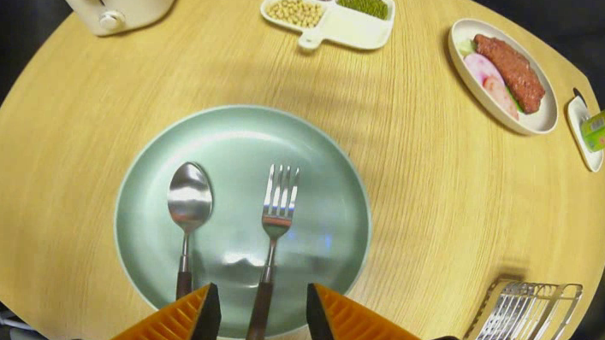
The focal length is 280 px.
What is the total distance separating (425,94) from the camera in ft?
0.982

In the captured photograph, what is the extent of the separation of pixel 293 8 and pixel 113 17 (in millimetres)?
244

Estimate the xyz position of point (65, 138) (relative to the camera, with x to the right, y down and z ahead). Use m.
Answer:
(-0.286, -0.047, 0.251)

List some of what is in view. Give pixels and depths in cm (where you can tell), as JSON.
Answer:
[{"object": "oval white dish", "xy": [543, 118]}, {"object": "small white saucer", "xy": [584, 143]}, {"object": "white divided tray", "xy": [346, 28], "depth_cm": 31.0}, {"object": "round wooden table", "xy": [68, 139], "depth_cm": 25.1}]

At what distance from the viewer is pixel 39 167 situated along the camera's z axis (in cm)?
23.7

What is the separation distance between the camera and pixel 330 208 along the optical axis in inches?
9.52

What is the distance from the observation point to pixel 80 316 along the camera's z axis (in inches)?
7.63

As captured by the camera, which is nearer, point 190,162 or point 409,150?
point 190,162

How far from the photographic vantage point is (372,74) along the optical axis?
302 mm

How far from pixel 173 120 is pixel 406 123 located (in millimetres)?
248

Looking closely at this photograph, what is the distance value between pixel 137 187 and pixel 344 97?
232 millimetres

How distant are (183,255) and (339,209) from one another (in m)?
0.140

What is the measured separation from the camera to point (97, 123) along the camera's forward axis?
26.0cm

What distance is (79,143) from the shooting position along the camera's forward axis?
0.251 metres

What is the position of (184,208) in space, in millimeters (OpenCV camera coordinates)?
(-100, 38, 222)

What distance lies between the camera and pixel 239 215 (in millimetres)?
239

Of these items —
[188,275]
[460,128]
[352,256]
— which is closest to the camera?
[188,275]
